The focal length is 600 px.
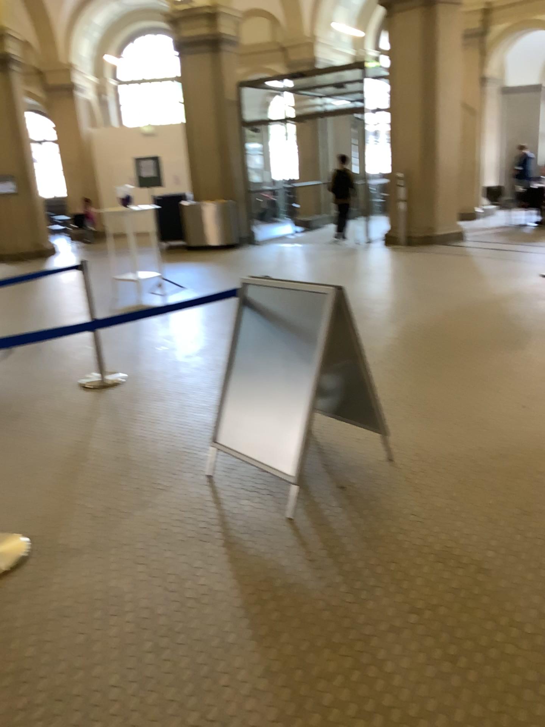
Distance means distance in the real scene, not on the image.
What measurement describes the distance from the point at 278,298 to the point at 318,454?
951 millimetres

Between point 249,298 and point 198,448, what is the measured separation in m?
1.00

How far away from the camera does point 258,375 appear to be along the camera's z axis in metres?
2.94

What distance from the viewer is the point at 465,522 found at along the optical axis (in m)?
2.58

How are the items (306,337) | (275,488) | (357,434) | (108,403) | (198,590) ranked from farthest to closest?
(108,403) > (357,434) > (275,488) > (306,337) > (198,590)

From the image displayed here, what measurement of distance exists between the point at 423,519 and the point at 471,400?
1450 millimetres

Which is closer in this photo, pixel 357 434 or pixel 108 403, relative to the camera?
pixel 357 434

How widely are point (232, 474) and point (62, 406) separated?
174cm

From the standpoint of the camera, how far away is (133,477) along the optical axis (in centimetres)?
319

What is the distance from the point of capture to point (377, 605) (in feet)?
7.04

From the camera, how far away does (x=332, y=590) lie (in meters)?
2.23

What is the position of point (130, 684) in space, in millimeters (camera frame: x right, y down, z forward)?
(-446, 1007, 1885)

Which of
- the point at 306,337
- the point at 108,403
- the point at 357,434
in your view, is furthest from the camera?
the point at 108,403

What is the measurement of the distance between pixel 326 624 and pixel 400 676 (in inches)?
12.2

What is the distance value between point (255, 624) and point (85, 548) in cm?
91

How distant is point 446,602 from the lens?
7.00 ft

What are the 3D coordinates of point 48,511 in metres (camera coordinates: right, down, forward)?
(-1.09, 0.73, 2.93)

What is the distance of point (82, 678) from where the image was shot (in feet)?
6.31

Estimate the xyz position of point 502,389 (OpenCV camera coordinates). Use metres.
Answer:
(1.51, 0.18, 4.00)

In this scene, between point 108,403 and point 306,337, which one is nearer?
point 306,337

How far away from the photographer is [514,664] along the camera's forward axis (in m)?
1.87

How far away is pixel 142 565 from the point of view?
2457 mm
